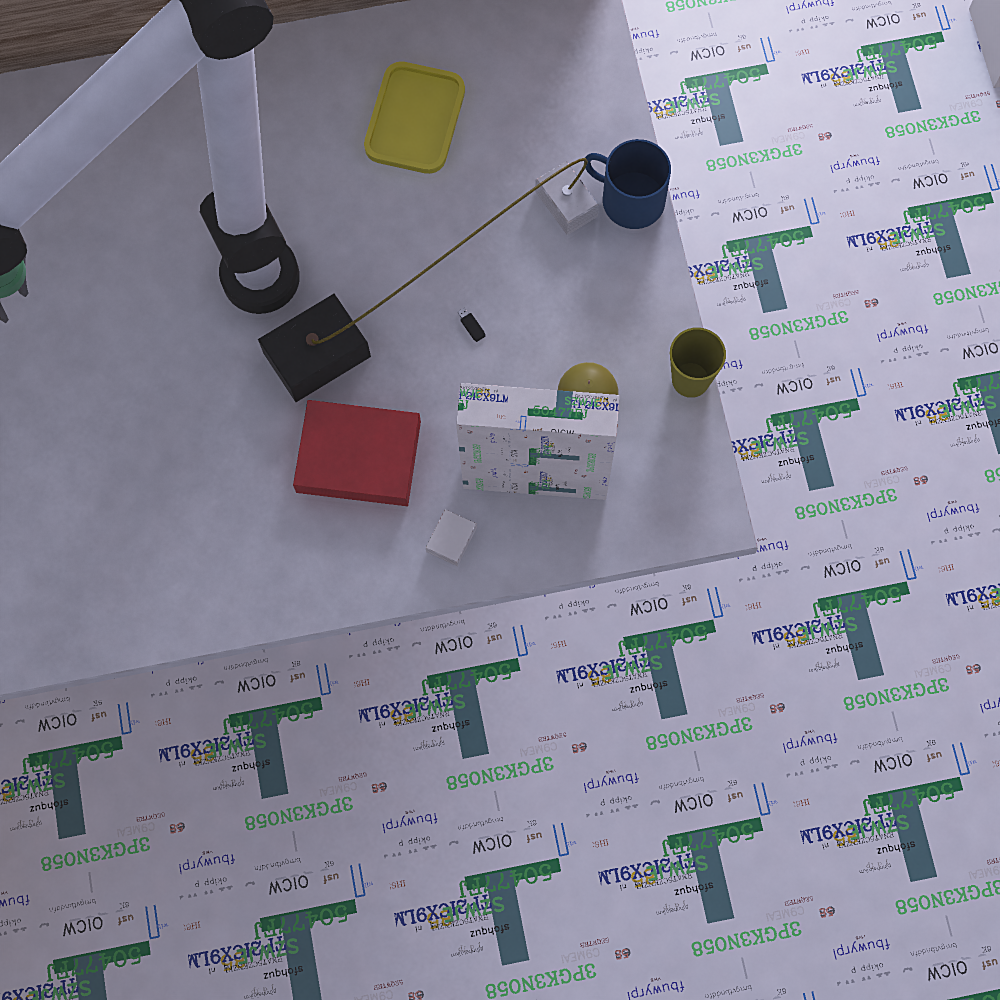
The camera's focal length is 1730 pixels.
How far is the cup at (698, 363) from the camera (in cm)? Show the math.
Physical size: about 9.4 cm
Opposite edges: (698, 327), (698, 395)
Size in pixels = 395 - 327 = 68 px
Depth = focal length * physical size / size in pixels = 1730 * 9.4 / 68 = 239.1 cm
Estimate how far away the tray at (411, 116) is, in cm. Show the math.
Physical size: about 12.5 cm
Opposite edges: (375, 106), (454, 128)
Size in pixels = sqrt((454 - 375)^2 + (128 - 106)^2) = 82 px
Depth = focal length * physical size / size in pixels = 1730 * 12.5 / 82 = 263.7 cm
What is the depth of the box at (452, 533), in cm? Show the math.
Physical size: about 6.3 cm
Opposite edges: (441, 558), (461, 517)
Size in pixels = sqrt((461 - 441)^2 + (558 - 517)^2) = 46 px
Depth = focal length * physical size / size in pixels = 1730 * 6.3 / 46 = 236.9 cm
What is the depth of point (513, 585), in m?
2.346
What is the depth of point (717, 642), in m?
3.223
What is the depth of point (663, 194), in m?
2.424
